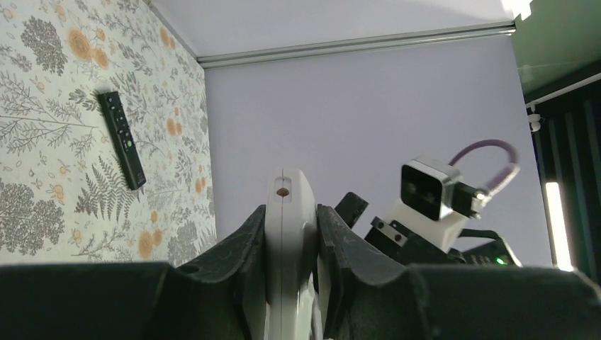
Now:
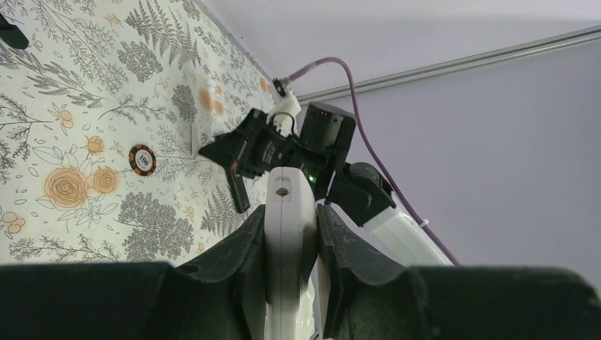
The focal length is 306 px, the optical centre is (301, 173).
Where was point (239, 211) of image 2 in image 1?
[131, 187]
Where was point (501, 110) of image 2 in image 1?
[406, 91]
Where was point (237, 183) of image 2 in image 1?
[129, 154]
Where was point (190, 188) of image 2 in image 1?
[57, 160]
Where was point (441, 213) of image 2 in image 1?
[348, 187]
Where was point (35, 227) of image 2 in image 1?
out of view
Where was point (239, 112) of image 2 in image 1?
[132, 68]
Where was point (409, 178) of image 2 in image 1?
[322, 153]
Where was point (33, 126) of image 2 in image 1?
out of view
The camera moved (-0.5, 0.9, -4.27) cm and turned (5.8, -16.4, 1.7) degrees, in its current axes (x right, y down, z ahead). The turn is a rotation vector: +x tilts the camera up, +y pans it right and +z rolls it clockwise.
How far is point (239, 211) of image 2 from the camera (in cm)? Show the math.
In image 1: (131, 187)
Lens distortion: small
With the camera's turn undone = (131, 187) rotated by (-5.8, 16.4, -1.7) degrees = (232, 219)
Disparity in y = 219 − 211 = 8 px, too small to triangulate
Depth by eye ≈ 57.6 cm
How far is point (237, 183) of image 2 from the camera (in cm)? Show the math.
In image 1: (129, 154)
Lens distortion: small
With the camera's turn undone = (129, 154) rotated by (-5.8, 16.4, -1.7) degrees = (231, 189)
Disparity in x = 231 − 237 = -6 px, too small to triangulate
Depth by eye ≈ 57.3 cm
